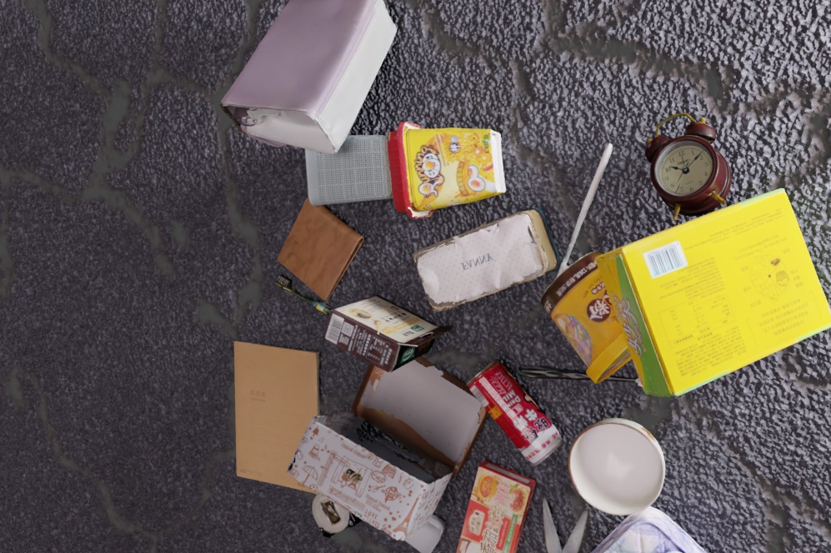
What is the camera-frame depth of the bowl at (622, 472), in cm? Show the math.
Opposite edges: (568, 465), (665, 465)
Actual span across the line of sight ≈ 11.7 cm
Span in pixels = 665 - 568 = 97 px
Focal length ≈ 760 px
Depth = focal length × actual span / span in pixels = 760 × 11.7 / 97 = 91.7 cm
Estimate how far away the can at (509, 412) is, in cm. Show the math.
Opposite edges: (480, 371), (551, 455)
Actual span across the line of sight ≈ 13.8 cm
Span in pixels = √((551 - 480)² + (455 - 371)²) = 110 px
Depth = focal length × actual span / span in pixels = 760 × 13.8 / 110 = 95.3 cm
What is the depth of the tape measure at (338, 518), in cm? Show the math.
Opposite edges: (314, 496), (358, 523)
Actual span across the line of sight ≈ 7.4 cm
Span in pixels = √((358 - 314)² + (523 - 496)²) = 52 px
Depth = focal length × actual span / span in pixels = 760 × 7.4 / 52 = 108.2 cm
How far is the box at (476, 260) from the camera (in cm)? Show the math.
Opposite edges: (421, 285), (550, 238)
Actual span across the line of sight ≈ 17.0 cm
Span in pixels = √((550 - 421)² + (285 - 238)²) = 137 px
Depth = focal length × actual span / span in pixels = 760 × 17.0 / 137 = 94.3 cm
